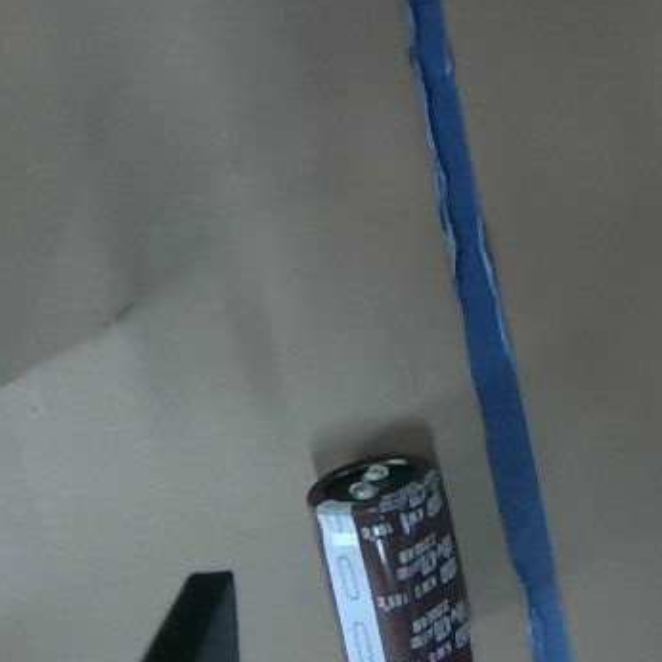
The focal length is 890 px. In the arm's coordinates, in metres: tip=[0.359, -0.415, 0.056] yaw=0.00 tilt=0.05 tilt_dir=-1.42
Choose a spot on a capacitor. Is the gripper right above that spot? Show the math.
Capacitor: pixel (379, 507)
Going straight down, the gripper lands at: (478, 469)
Error right in the picture ≈ -0.023 m
Error up in the picture ≈ 0.003 m
Picture right, in the arm's axes = (cos(yaw), sin(yaw)) = (cos(0.00), sin(0.00)) = (1.000, 0.000)
Picture up, in the arm's axes = (-sin(yaw), cos(yaw)) = (0.000, 1.000)
Move = error right * picture right + error up * picture up = -0.023 * (1.000, 0.000) + 0.003 * (0.000, 1.000) = (-0.023, 0.003) m
Goal = tip + move = (0.359, -0.415) + (-0.023, 0.003) = (0.336, -0.412) m
Length of the move = sqrt((-0.023)^2 + 0.003^2) = 0.023 m
Lined up (within 0.02 m)? 0.023 >= 0.02, so no
